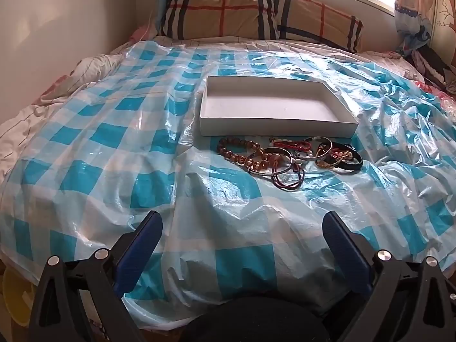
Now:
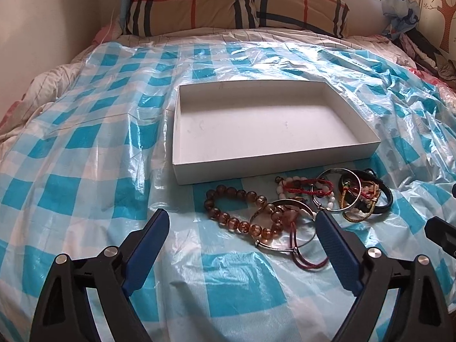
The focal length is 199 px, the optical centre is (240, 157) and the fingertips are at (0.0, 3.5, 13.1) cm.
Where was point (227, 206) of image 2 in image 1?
[233, 150]
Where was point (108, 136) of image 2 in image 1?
[150, 104]
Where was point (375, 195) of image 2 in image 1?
[346, 156]
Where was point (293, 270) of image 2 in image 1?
[271, 186]
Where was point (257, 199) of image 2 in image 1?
[253, 145]
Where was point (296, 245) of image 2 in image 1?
[276, 173]
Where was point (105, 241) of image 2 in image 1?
[142, 162]
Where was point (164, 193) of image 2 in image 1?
[191, 138]
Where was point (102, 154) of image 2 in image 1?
[145, 115]
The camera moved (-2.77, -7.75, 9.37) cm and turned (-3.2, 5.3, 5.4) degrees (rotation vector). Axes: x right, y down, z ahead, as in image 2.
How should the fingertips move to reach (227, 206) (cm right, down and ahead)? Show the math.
Same point in image 1: (233, 150)
Lens distortion: small
Corrected for the turn = (233, 150) rotated by (3.2, -5.3, -5.4) degrees = (213, 140)
Parallax in y = 140 - 206 = -66 px
Pixels from centre = 140 - 157 = -17 px
Depth = (focal length × move down - pixels from centre × move ahead) / parallax = (199 × (-7.75) - (-17) × 9.37) / (-66) = (-1542.25 - (-159.29)) / (-66) = -1382.96 / (-66) = 21.0 cm
Right of the camera ≈ -1.4 cm
Down from the camera ≈ 5.3 cm
Offset = (right, down, depth) - fingertips = (-1.4, 5.3, 21.0) - (0.0, 3.5, 13.1) = (-1.4, 1.8, 7.9) cm
Between the fingers? no
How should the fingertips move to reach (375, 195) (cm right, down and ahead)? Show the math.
Same point in image 1: (346, 156)
Lens distortion: too large to triangulate
Depth ≈ 19.9 cm
Right of the camera ≈ 16.4 cm
Down from the camera ≈ 4.7 cm
Offset = (right, down, depth) - fingertips = (16.4, 4.7, 19.9) - (0.0, 3.5, 13.1) = (16.4, 1.2, 6.8) cm
Between the fingers? no
